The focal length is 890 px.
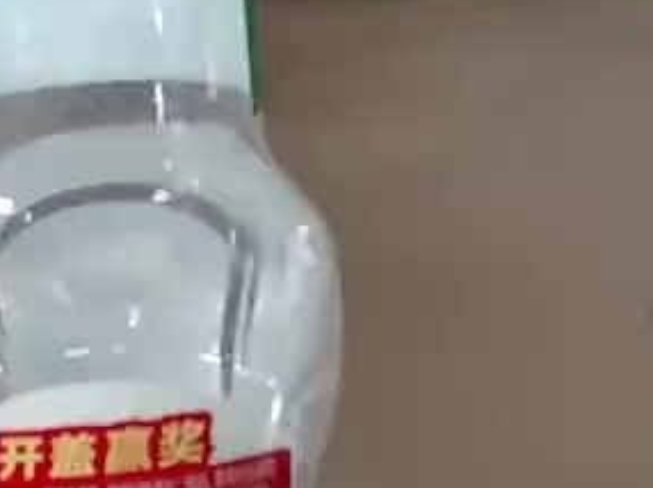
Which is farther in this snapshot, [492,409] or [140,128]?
[492,409]

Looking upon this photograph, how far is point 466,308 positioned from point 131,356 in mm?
451

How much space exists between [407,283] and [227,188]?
0.443 meters

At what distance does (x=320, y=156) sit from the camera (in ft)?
1.748

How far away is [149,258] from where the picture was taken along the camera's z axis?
93mm

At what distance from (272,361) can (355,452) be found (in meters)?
0.490

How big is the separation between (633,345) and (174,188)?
45.3cm

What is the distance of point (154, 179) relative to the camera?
0.310 feet

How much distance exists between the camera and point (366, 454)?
573mm

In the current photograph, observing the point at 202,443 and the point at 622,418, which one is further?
the point at 622,418

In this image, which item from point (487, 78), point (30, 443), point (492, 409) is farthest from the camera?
point (492, 409)

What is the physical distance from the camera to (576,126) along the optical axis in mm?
486

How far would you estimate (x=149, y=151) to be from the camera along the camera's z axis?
9.5cm

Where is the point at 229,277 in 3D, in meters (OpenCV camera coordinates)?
(-0.011, 0.004, 0.097)

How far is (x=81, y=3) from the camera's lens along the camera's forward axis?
9.2 cm

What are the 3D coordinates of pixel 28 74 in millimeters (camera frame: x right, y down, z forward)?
(-32, -18, 92)

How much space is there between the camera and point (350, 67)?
51.4 centimetres

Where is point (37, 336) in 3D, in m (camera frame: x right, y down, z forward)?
(-0.030, 0.010, 0.089)

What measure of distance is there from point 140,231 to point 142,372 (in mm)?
15

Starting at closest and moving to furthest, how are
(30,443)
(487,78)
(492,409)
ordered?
(30,443), (487,78), (492,409)

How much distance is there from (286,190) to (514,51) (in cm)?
40.4

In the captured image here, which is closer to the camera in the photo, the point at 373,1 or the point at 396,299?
the point at 373,1

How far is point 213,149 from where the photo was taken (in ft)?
0.320
